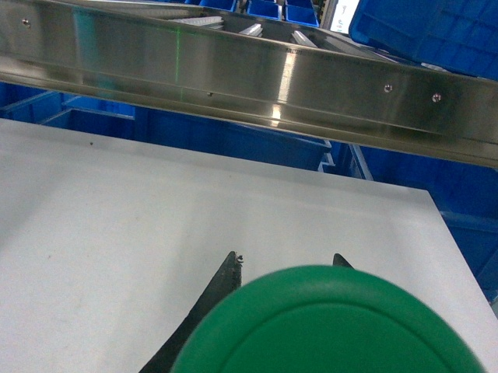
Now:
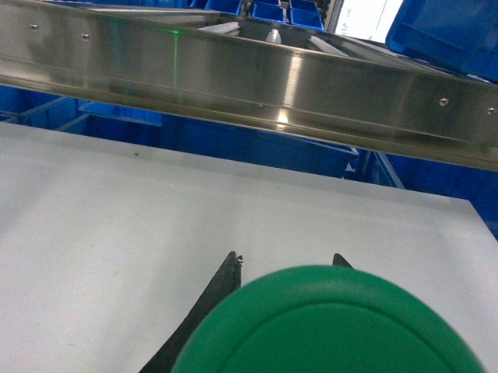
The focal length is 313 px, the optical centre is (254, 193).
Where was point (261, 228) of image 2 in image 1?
[207, 214]
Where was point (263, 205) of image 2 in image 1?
[213, 192]
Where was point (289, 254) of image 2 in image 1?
[231, 239]
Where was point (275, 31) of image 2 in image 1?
[258, 25]
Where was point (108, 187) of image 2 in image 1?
[59, 174]
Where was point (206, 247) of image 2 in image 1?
[148, 232]
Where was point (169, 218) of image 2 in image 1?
[115, 204]
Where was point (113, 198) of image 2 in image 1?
[62, 185]
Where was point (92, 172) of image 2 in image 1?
[45, 160]
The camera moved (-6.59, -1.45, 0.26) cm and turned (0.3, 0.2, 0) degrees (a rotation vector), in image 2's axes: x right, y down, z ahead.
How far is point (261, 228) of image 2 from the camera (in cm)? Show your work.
Match in image 1: (207, 214)
Lens distortion: small
With the camera's turn undone = (207, 214) rotated by (-0.3, -0.2, 0) degrees = (206, 216)
Parallax in x = 206 - 261 = -55 px
Pixels from centre = 206 - 254 = -48 px
Depth = (focal length · move right - pixels from centre · move ahead) / parallax = (313 · (-6.59) - (-48) · 0.26) / (-55) = (-2062.67 - (-12.48)) / (-55) = -2050.19 / (-55) = 37.3 cm
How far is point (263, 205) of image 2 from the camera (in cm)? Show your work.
Match in image 1: (213, 192)
Lens distortion: small
With the camera's turn undone = (213, 192) rotated by (-0.3, -0.2, 0) degrees = (212, 194)
Parallax in x = 212 - 263 = -51 px
Pixels from centre = 212 - 254 = -42 px
Depth = (focal length · move right - pixels from centre · move ahead) / parallax = (313 · (-6.59) - (-42) · 0.26) / (-51) = (-2062.67 - (-10.92)) / (-51) = -2051.75 / (-51) = 40.2 cm
